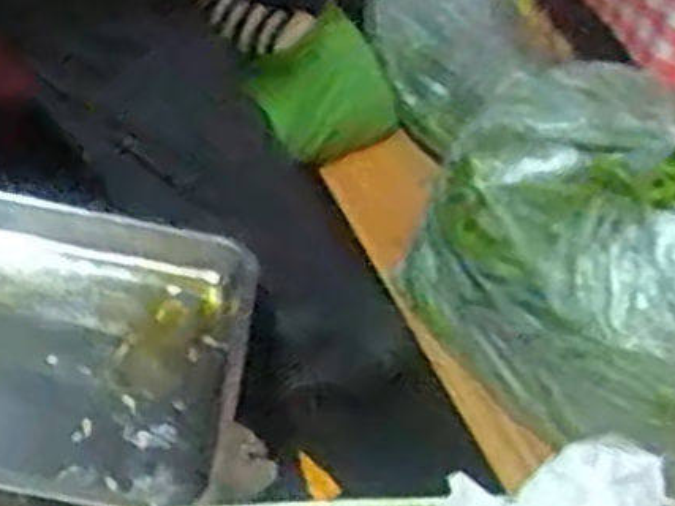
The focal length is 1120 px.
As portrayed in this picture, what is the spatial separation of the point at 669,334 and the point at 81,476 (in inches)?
27.82

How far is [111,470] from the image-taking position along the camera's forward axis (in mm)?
941

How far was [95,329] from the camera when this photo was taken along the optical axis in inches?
41.97

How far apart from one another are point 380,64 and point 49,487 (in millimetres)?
1006

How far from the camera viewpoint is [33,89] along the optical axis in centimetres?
120.3

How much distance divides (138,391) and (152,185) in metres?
0.30

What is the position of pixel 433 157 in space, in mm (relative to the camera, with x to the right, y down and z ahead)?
(148, -153, 1819)

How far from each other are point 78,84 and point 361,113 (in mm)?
668

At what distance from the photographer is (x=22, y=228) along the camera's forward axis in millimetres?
1119

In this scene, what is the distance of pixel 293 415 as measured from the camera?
1361 mm

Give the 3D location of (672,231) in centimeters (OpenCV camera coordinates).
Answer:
(36.8, -2.7, 134.4)

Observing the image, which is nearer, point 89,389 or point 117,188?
point 89,389

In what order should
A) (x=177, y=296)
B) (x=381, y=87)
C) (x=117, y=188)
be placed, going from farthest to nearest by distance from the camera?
(x=381, y=87)
(x=117, y=188)
(x=177, y=296)

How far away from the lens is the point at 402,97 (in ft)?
5.80

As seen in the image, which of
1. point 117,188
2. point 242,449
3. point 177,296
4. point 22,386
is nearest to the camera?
point 22,386

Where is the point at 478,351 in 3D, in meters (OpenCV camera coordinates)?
(0.174, 0.124, 1.503)

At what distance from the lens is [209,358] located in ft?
3.50

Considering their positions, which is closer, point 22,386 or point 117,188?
point 22,386

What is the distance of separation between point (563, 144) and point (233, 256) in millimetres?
499

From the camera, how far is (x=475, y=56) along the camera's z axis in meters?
1.74

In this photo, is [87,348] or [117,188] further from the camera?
[117,188]

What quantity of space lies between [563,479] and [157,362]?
19.89 inches

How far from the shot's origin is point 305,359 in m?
1.32
